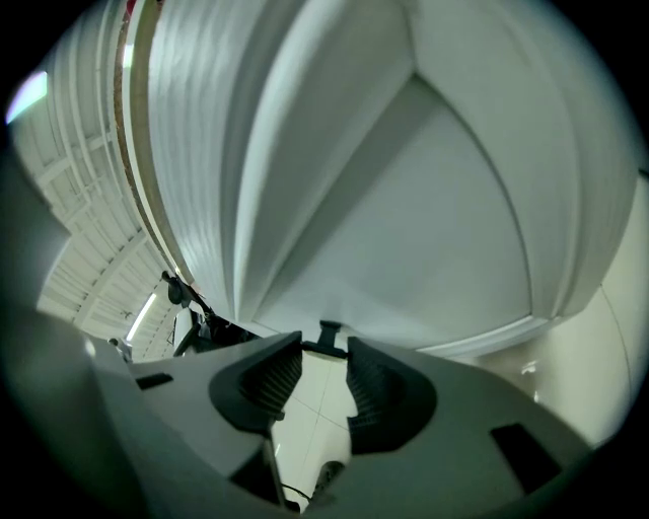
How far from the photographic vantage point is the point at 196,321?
716 millimetres

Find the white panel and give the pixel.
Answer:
[436, 222]

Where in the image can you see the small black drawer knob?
(327,336)

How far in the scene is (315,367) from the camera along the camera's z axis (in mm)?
646

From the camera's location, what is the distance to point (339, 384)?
0.496 metres
